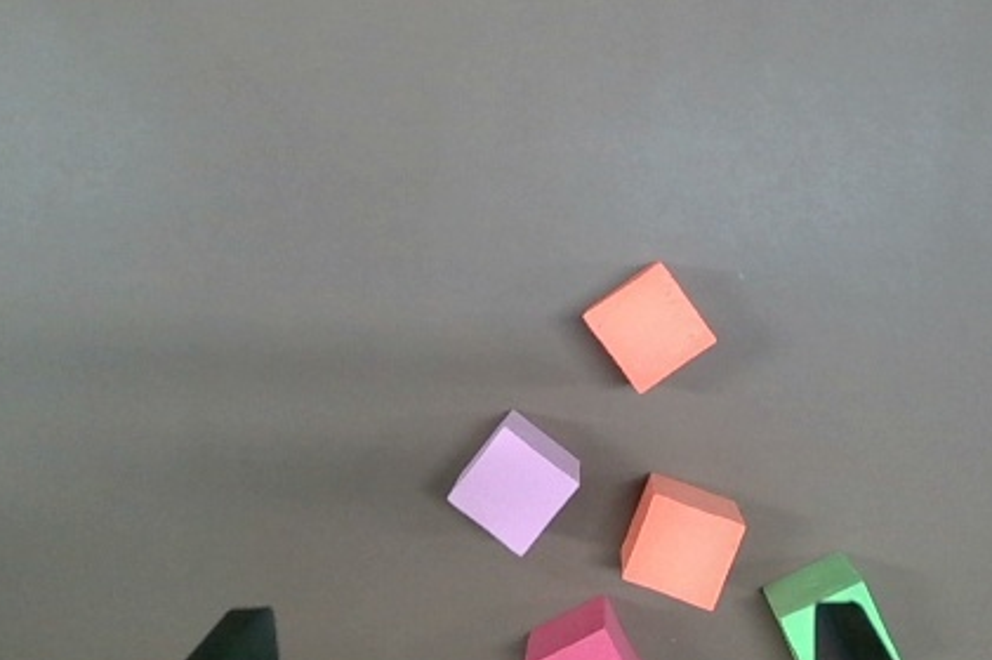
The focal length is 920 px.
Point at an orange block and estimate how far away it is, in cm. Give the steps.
Location: (684, 538)
Endpoints: (631, 522), (733, 560)
Size in pixels = √((733 - 631)² + (560 - 522)²) = 109 px
Real size ≈ 6.7 cm
Depth = focal length · real size / size in pixels = 920 · 6.7 / 109 = 56.6 cm
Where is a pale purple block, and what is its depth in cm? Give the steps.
Location: (521, 474)
Endpoints: (477, 452), (555, 513)
Size in pixels = √((555 - 477)² + (513 - 452)²) = 99 px
Real size ≈ 6.1 cm
Depth = focal length · real size / size in pixels = 920 · 6.1 / 99 = 56.7 cm
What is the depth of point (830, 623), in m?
0.139
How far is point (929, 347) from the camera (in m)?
0.620
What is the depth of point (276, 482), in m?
0.631
